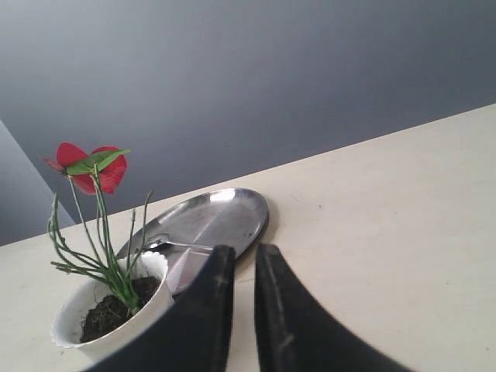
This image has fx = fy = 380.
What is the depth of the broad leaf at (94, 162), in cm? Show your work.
True size ≈ 7.6 cm
Opposite edges: (70, 175), (123, 149)
Apparent size = √((123 - 70)² + (175 - 149)²) = 59 px
Depth = focal length × true size / apparent size = 380 × 7.6 / 59 = 48.9 cm
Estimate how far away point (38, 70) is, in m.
1.092
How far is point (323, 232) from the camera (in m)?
0.487
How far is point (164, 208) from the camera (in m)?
0.755
